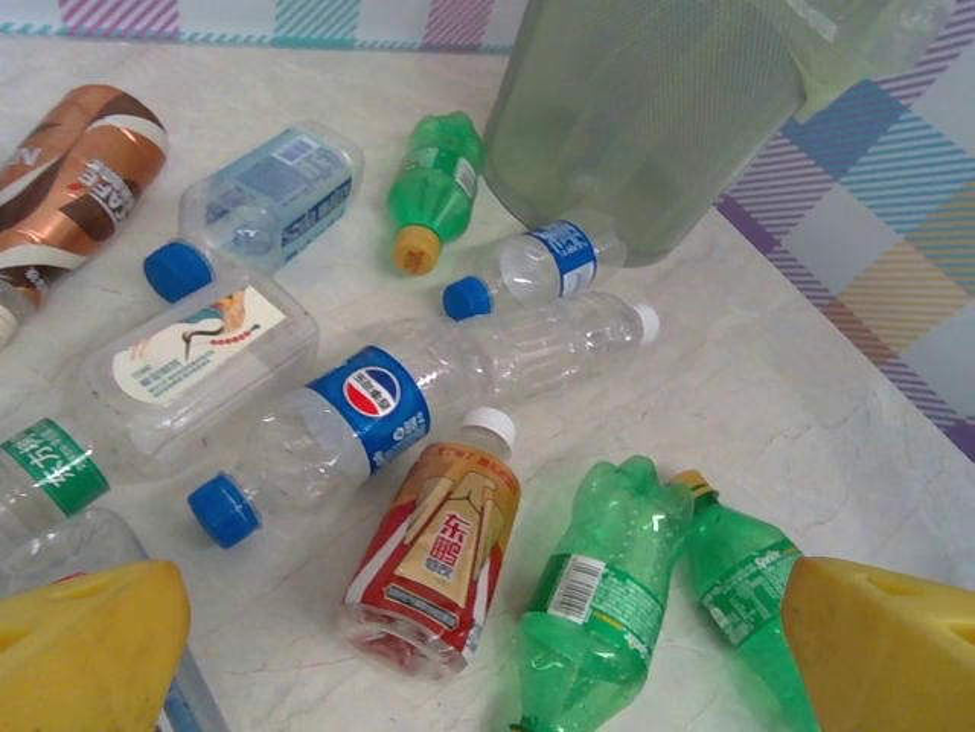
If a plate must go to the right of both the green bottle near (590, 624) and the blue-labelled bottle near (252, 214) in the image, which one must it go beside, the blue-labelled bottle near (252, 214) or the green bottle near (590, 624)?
the green bottle
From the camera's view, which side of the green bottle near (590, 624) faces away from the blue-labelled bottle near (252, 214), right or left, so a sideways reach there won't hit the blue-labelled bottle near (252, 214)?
right
